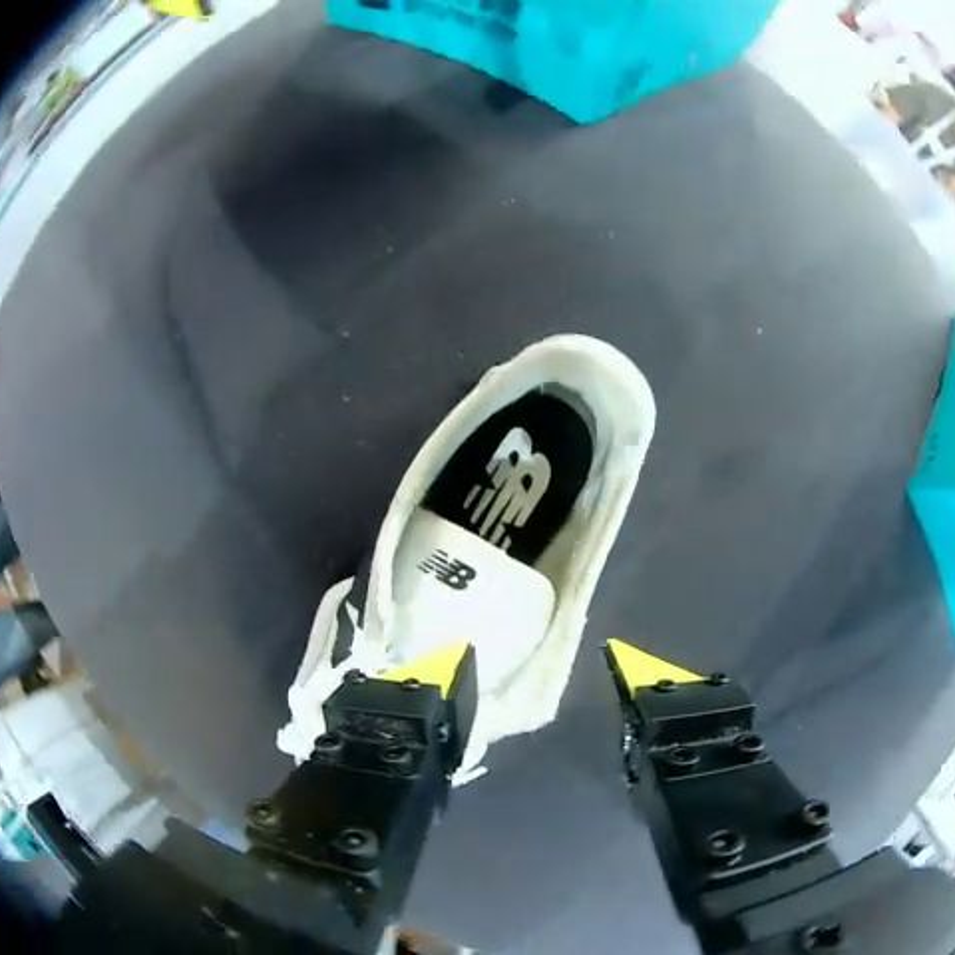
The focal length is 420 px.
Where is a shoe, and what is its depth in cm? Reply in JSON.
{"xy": [514, 498], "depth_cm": 18.9}
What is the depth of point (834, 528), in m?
0.266
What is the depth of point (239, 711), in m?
0.208
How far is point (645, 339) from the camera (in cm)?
23.8
